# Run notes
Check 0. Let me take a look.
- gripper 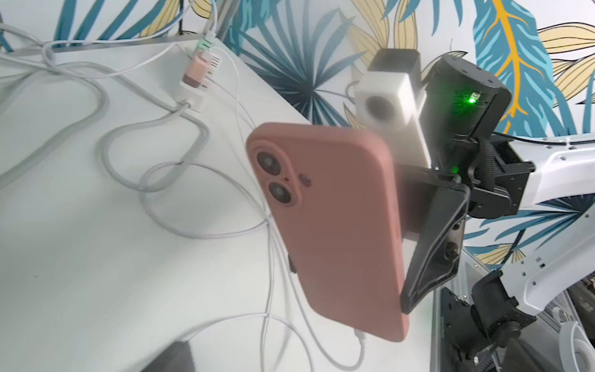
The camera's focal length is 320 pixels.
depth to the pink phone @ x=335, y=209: 0.160 metres
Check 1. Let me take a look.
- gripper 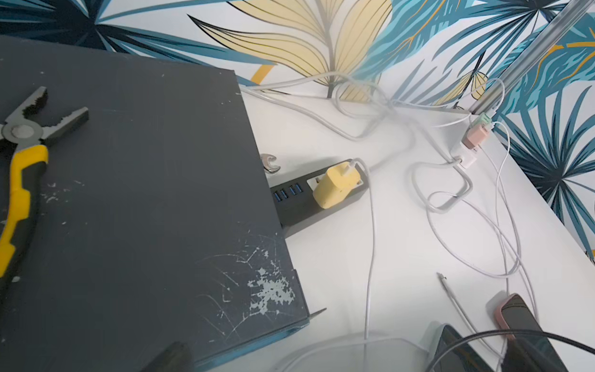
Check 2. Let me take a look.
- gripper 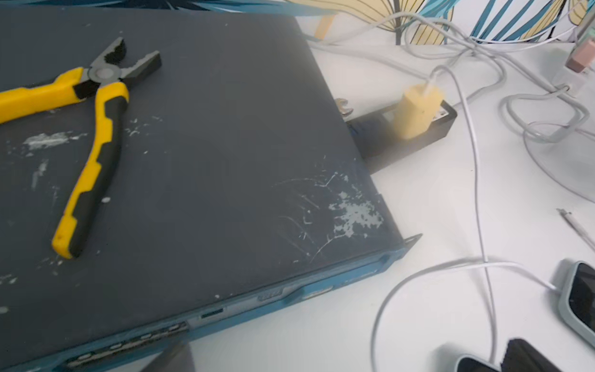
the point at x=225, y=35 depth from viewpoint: 0.332 metres
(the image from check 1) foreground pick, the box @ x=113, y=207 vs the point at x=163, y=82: The box @ x=113, y=207
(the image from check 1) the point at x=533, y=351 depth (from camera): 0.078 metres
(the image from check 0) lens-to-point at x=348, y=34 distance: 0.706 metres
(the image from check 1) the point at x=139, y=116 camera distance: 0.320 metres
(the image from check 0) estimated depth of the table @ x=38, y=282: 0.325 metres
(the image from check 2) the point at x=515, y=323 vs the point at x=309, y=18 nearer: The point at x=515, y=323
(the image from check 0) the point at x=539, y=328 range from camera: 0.733 metres
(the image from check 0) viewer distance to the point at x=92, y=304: 0.334 metres
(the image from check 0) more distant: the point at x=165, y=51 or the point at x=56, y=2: The point at x=165, y=51
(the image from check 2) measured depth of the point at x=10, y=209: 0.214 metres
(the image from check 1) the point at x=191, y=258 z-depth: 0.275 metres
